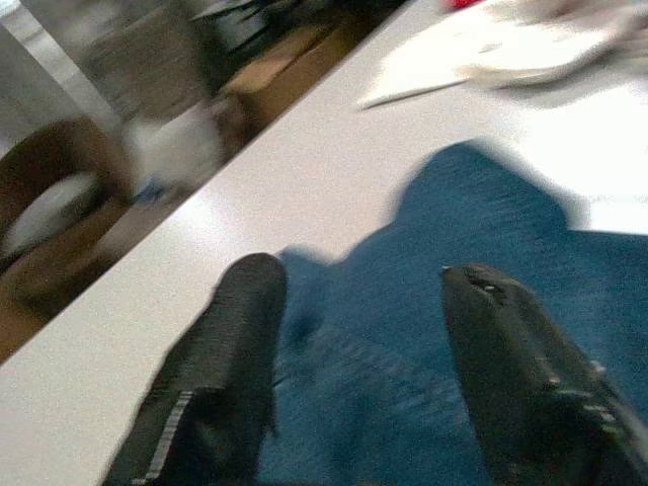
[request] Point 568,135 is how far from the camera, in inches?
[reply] I'd say 13.4 inches.
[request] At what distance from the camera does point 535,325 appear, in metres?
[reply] It's 0.069 metres away.
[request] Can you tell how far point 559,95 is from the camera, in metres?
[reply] Looks like 0.382 metres.
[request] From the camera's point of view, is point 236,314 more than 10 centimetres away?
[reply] nope
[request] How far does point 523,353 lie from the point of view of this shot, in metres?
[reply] About 0.064 metres.
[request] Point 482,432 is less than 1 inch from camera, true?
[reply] nope
